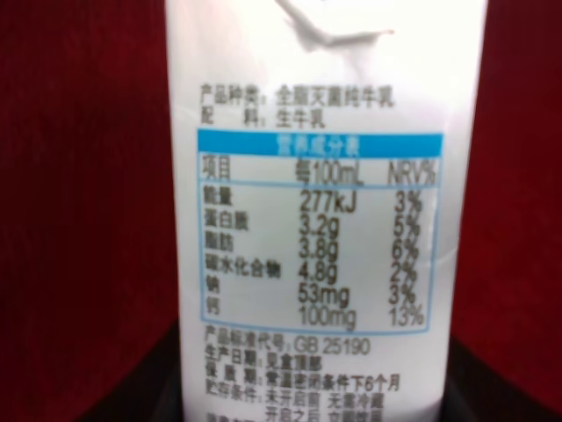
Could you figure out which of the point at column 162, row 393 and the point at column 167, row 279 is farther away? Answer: The point at column 167, row 279 is farther.
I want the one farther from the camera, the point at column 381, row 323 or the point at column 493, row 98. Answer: The point at column 493, row 98 lies farther out.
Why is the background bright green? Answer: It's actually dark red.
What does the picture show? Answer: A slightly blurry close-up of a white milk package with a Chinese nutrition table, against a dark red background.
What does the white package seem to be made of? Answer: Coated paper or cardboard
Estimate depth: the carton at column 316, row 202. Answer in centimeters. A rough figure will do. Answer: About 7 cm.
